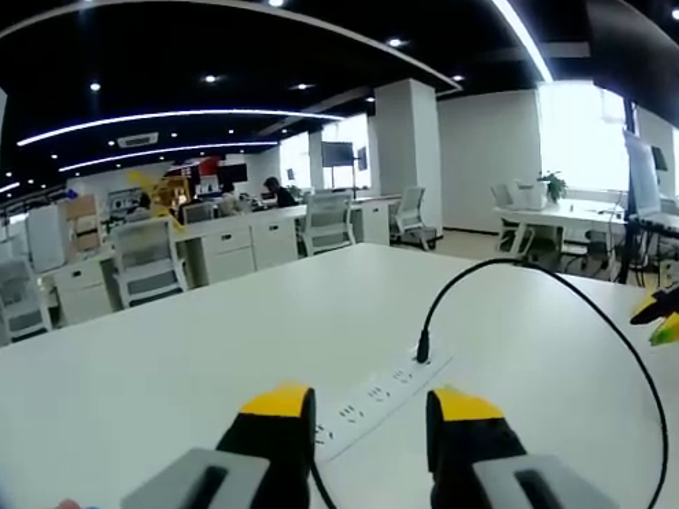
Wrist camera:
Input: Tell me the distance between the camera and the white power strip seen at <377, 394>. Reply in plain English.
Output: That's 30 centimeters.
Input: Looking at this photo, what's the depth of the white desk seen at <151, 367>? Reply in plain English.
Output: Close to 36 centimeters.
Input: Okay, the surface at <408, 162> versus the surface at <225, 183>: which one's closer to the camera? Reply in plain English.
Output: The surface at <408, 162> is nearer the lens.
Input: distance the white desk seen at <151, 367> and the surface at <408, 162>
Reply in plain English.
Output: About 423 centimeters apart.
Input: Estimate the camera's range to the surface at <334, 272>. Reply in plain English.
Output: Close to 79 centimeters.
